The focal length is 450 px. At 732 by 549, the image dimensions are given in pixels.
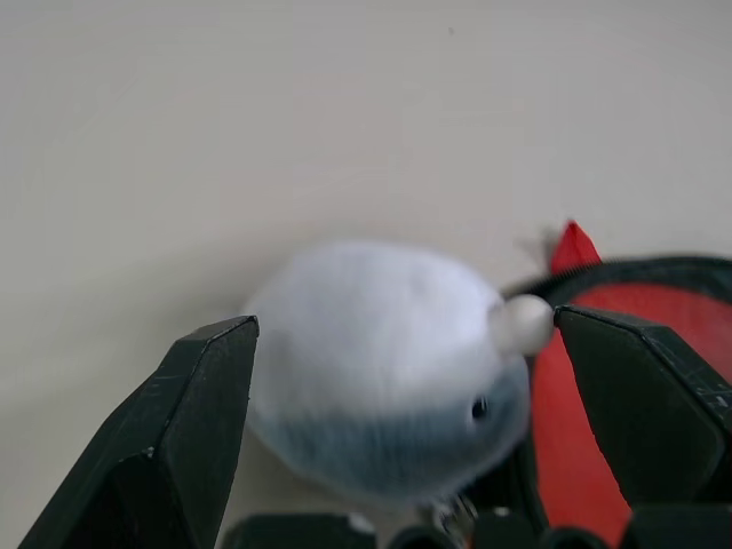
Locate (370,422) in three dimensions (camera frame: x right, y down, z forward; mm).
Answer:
(0, 32, 100)

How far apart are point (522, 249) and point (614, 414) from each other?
4.90 inches

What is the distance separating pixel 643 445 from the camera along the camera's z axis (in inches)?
2.89

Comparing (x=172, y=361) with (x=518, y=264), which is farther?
(x=518, y=264)

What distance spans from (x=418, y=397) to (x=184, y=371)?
0.166ft

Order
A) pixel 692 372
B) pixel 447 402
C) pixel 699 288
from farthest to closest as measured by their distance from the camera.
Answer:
pixel 699 288
pixel 447 402
pixel 692 372

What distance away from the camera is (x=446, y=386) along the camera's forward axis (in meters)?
0.101

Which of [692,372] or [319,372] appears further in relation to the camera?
[319,372]

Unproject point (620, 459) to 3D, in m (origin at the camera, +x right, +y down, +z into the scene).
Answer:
(0.045, 0.032, 0.079)

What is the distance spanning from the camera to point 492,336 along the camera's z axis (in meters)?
0.107

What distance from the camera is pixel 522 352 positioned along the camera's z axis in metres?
0.108

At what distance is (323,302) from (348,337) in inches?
0.49

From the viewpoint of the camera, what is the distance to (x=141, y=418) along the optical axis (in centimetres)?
6.2

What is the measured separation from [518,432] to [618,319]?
43 millimetres

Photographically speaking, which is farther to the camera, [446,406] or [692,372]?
[446,406]

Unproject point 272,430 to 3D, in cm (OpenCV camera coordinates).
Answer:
(-2.4, 3.9, 11.3)

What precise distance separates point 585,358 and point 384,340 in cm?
4.2

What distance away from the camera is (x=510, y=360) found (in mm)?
108

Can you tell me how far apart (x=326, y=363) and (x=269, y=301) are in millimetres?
29

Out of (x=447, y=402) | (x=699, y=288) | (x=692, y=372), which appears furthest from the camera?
(x=699, y=288)

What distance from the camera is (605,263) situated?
0.184m

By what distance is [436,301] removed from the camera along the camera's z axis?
0.108m

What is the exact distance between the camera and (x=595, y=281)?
0.179m
